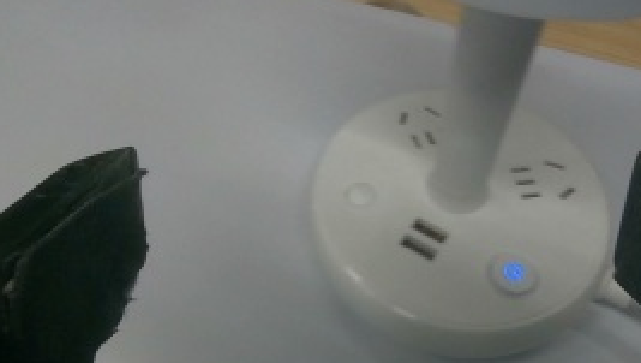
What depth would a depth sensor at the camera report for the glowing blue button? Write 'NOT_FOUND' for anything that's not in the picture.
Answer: 7.4 in
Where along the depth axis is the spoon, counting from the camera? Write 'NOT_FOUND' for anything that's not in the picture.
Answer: NOT_FOUND
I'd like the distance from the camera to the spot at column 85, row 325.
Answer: 2.9 in
